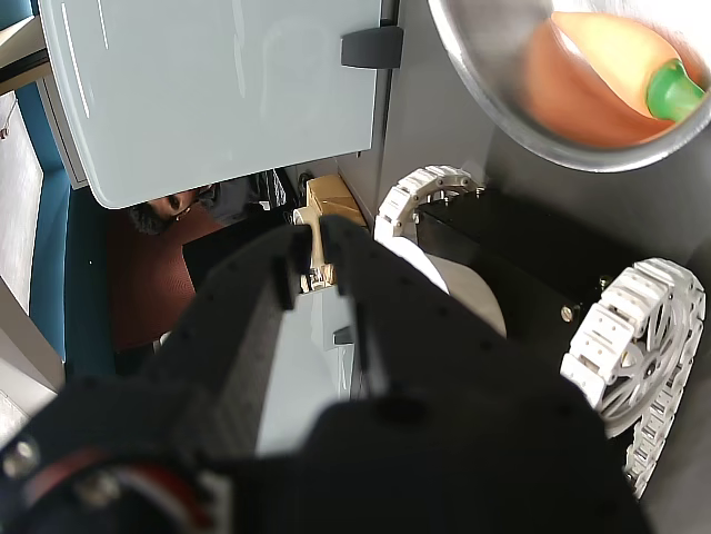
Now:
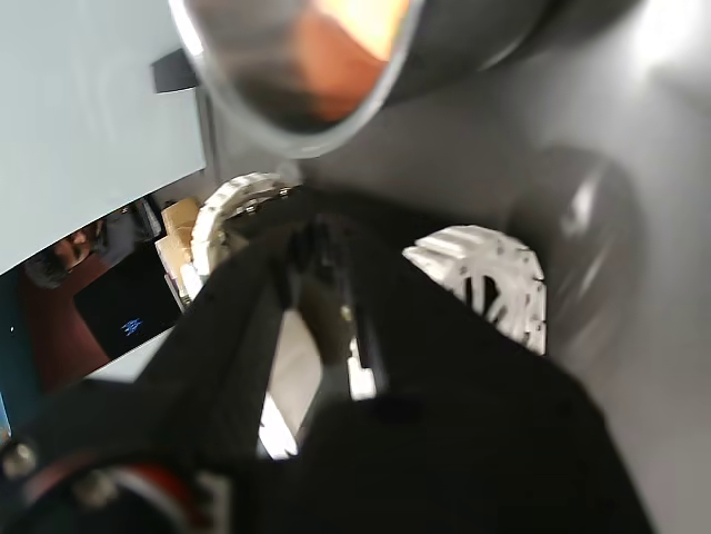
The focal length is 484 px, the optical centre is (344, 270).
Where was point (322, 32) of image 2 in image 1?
[562, 56]
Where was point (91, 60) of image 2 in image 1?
[284, 16]
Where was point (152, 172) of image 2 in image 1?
[318, 141]
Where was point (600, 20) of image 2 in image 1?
out of view
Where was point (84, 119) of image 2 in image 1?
[264, 72]
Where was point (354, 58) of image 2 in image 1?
[591, 88]
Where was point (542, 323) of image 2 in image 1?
[692, 358]
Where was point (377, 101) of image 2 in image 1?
[680, 145]
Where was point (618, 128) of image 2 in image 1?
out of view
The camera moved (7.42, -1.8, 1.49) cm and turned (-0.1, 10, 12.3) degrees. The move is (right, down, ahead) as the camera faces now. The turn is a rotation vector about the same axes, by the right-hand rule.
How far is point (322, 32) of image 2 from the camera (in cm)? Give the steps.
Same point in image 1: (562, 56)
Lens distortion: too large to triangulate
Estimated depth ~ 25.7 cm
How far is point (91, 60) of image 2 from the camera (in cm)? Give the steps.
Same point in image 1: (284, 16)
Lens distortion: too large to triangulate
Estimated depth ~ 40.8 cm
